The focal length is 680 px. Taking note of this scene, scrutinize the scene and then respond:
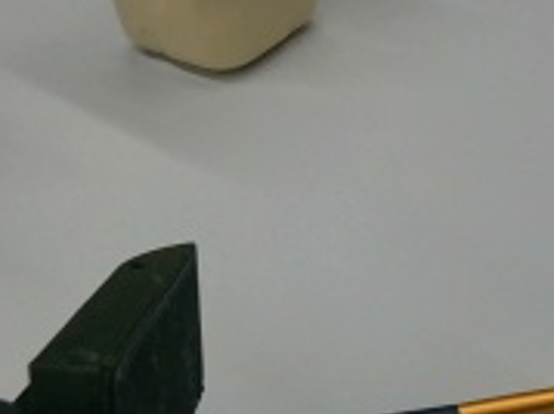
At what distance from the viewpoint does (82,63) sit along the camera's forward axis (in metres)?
0.360

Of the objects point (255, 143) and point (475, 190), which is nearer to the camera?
point (475, 190)

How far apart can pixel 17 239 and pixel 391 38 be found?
0.660ft

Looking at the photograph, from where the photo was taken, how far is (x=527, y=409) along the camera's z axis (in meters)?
0.171

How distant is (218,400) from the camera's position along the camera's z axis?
195mm

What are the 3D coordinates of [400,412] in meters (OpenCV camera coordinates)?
(0.035, 0.057, 0.182)

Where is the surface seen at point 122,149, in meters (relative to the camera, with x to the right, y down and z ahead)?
(-0.065, -0.024, 0.297)

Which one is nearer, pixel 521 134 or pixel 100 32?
pixel 521 134

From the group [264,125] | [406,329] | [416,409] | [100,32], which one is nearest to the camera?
[416,409]

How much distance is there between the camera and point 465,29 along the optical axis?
0.343m

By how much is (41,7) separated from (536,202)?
31.4 centimetres

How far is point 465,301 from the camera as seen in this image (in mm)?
209

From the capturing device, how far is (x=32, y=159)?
0.984ft

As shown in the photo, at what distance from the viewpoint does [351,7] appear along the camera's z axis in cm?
37.4

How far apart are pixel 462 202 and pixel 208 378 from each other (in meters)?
0.112

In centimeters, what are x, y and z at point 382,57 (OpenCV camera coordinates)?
(5.2, -7.3, 33.1)

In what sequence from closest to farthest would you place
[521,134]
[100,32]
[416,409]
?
[416,409]
[521,134]
[100,32]

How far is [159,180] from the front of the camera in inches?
10.90

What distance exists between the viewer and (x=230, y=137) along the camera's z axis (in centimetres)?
29.4

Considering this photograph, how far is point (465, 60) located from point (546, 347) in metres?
0.172

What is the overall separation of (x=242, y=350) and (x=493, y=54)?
0.659 ft

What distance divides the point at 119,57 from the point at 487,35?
7.39 inches

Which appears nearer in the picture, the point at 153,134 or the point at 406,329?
the point at 406,329
